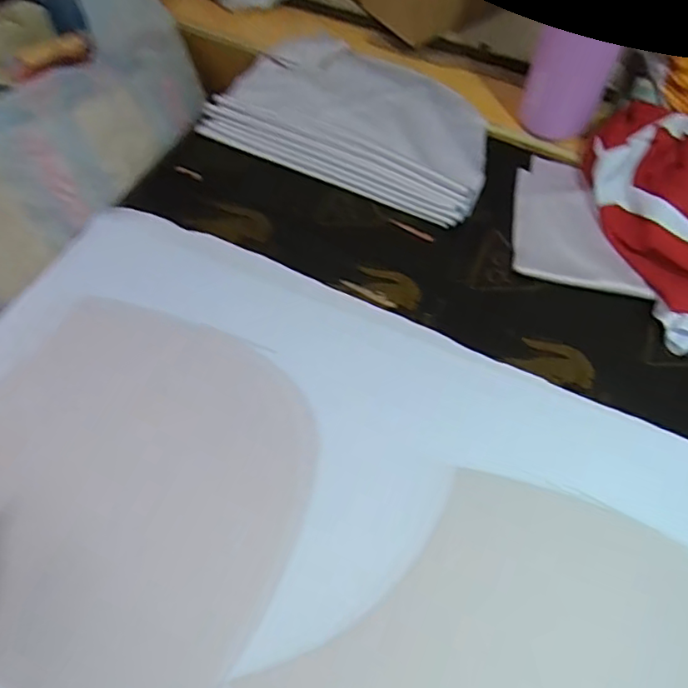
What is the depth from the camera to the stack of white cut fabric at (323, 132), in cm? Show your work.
Opposite edges: (212, 97), (478, 199)
True size across the line of sight ≈ 37.1 cm
Apparent size = √((478 − 212)² + (199 − 97)²) = 285 px
Focal length ≈ 570 px
Distance = focal length × true size ÷ apparent size = 570 × 37.1 ÷ 285 = 74.2 cm
